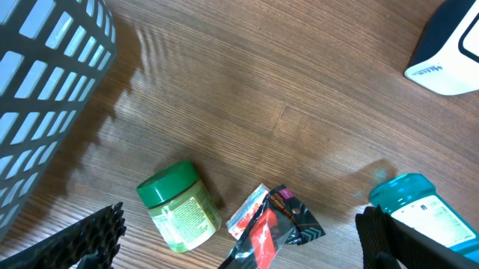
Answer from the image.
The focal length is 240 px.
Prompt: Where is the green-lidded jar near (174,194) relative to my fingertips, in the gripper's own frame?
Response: left: 6.5cm, down: 8.9cm, forward: 12.2cm

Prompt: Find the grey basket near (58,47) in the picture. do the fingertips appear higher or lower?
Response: lower

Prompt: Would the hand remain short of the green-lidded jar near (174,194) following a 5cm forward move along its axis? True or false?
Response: true

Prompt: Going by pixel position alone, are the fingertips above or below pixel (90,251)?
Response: above

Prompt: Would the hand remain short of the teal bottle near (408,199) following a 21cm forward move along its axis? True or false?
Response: false

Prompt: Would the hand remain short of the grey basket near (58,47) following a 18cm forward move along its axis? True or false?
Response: false

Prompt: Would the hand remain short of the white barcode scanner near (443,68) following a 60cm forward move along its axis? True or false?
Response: false

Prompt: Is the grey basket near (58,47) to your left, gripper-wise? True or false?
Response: true

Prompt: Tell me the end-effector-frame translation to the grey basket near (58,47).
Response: left: 11.8cm, up: 5.5cm, forward: 9.6cm

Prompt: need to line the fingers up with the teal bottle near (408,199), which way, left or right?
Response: right

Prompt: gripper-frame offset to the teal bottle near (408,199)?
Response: right: 21.0cm, down: 13.1cm, forward: 16.3cm

